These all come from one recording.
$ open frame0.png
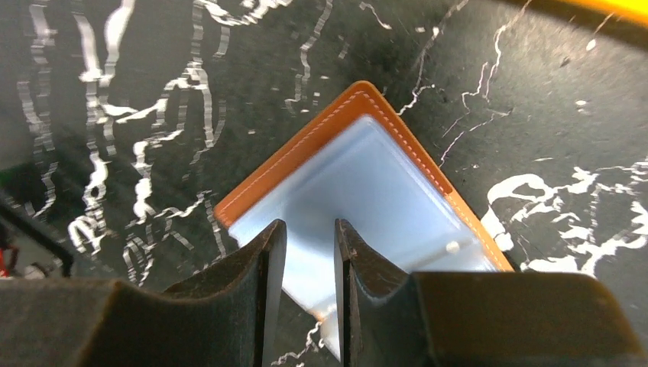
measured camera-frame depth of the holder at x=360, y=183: 140 mm
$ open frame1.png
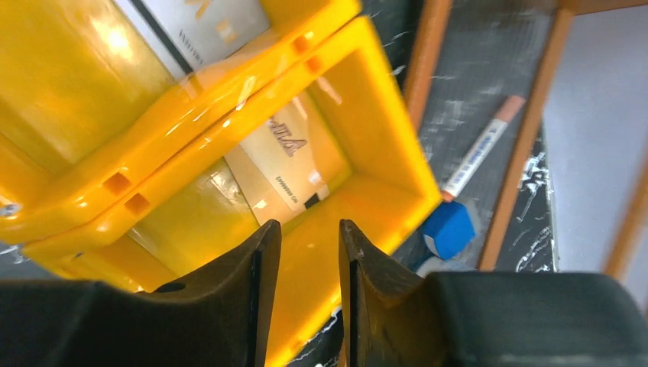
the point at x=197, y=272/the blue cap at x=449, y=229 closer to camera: The point at x=197, y=272
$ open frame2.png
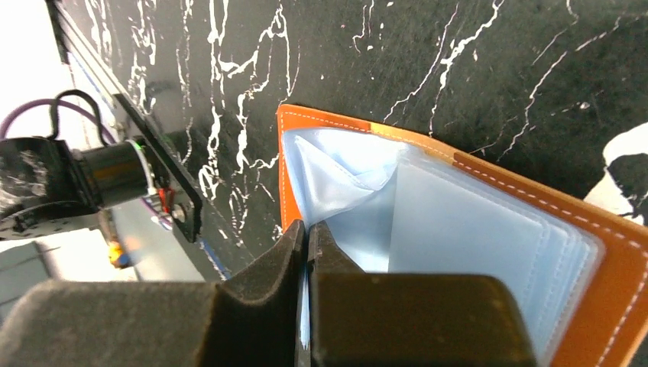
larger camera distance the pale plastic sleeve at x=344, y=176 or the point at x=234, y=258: The point at x=234, y=258
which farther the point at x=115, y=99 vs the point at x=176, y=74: The point at x=115, y=99
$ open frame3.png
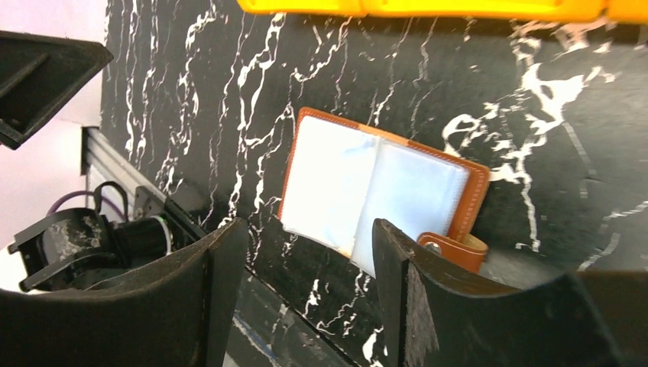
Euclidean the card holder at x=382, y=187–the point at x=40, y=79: 224 mm
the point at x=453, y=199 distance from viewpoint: 193 mm
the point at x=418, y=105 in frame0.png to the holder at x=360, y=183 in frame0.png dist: 39 mm
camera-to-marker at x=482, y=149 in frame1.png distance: 298 mm
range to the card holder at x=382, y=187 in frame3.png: 223 mm
